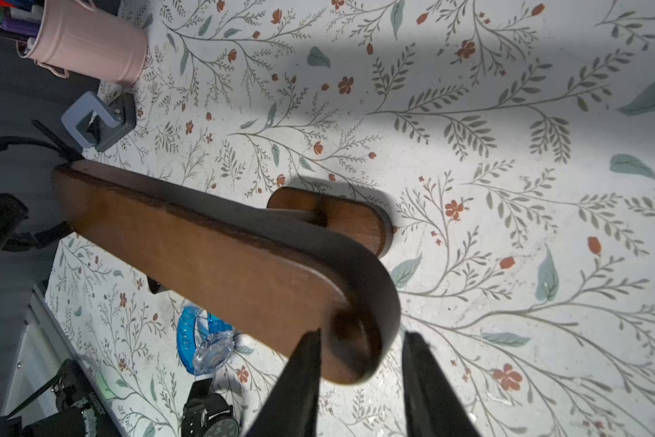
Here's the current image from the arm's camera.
> Which way would a fan aimed from the grey hole punch at the black watch push the air, left or right as seen by the camera?
[a] left [b] right
[b] right
> To swap the black watch and the pink cup, which way should someone at the camera slide the pink cup, right or left?
[a] right [b] left
[a] right
